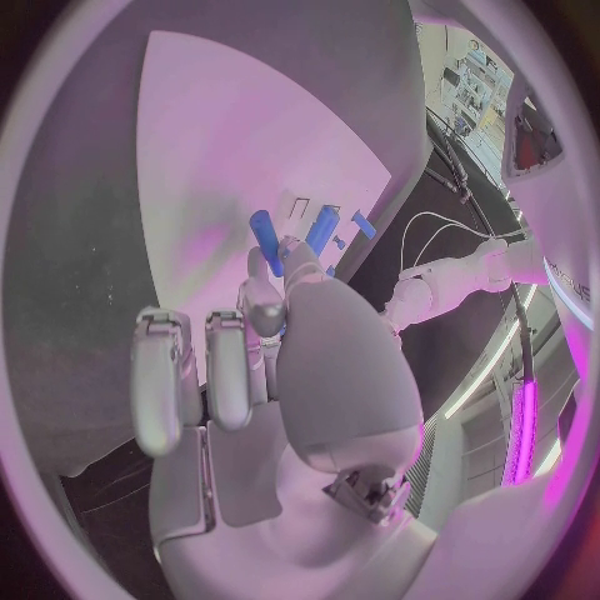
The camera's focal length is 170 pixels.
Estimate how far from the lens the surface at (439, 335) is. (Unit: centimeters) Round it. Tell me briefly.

76 centimetres from the camera.

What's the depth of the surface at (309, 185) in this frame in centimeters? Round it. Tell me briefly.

I'd estimate 15 centimetres.

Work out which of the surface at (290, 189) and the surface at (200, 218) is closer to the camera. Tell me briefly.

The surface at (200, 218) is in front.

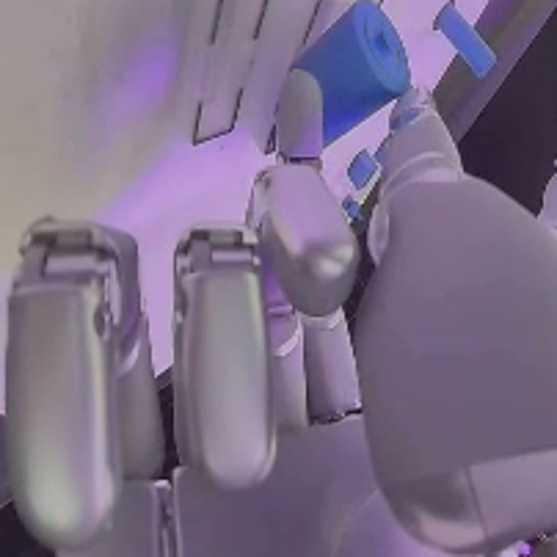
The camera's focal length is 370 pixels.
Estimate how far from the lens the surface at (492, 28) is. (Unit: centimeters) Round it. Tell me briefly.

30 centimetres from the camera.

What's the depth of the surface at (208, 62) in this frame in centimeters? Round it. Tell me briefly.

I'd estimate 11 centimetres.

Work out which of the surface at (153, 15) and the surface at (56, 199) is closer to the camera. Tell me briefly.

The surface at (153, 15) is in front.

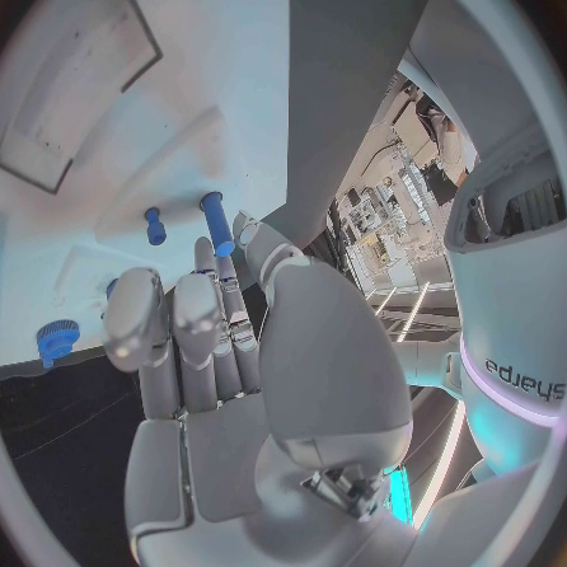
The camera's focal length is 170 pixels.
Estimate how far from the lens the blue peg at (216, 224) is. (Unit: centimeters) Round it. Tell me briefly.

12 centimetres from the camera.

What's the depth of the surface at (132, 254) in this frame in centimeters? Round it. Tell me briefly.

I'd estimate 12 centimetres.

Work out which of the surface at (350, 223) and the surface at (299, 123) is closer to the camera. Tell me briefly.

The surface at (299, 123) is in front.

